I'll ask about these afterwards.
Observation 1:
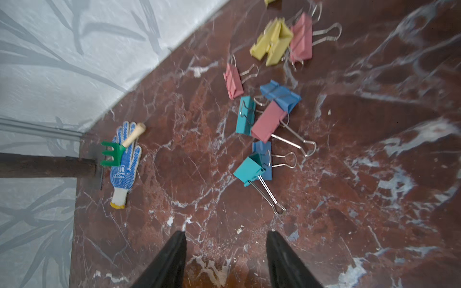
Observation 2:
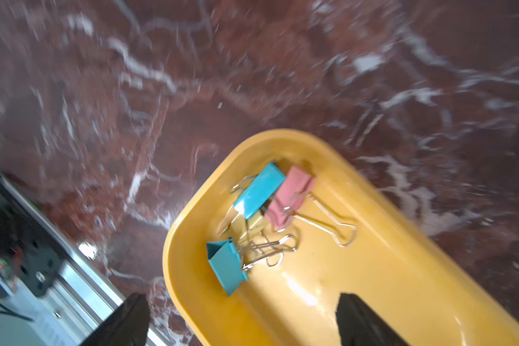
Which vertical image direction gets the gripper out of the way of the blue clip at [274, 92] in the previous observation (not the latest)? down
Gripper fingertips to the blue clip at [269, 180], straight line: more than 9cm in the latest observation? Yes
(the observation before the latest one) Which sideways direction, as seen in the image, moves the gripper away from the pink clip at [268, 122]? left
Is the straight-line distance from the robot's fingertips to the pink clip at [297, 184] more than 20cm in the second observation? No
